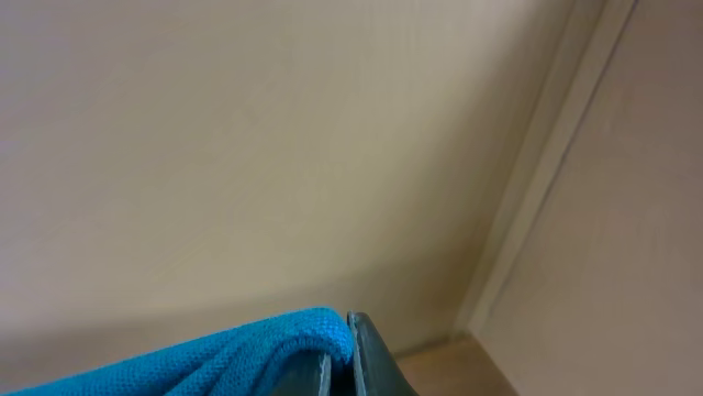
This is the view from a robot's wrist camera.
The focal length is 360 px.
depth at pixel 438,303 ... 64.6 centimeters
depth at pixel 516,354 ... 62.8 centimeters
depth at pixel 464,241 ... 56.4 centimeters
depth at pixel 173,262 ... 39.8 centimeters
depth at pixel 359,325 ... 8.1 centimeters
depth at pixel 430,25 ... 34.0 centimeters
